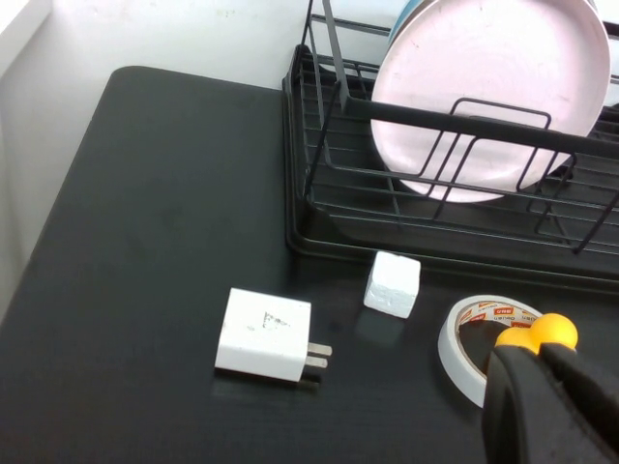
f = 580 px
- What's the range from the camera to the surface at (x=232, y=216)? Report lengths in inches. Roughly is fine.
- 19 inches
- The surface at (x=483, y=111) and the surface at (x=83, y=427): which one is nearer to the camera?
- The surface at (x=83, y=427)
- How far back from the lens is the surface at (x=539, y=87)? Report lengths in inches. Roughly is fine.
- 20 inches
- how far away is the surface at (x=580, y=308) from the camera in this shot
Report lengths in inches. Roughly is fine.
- 19 inches
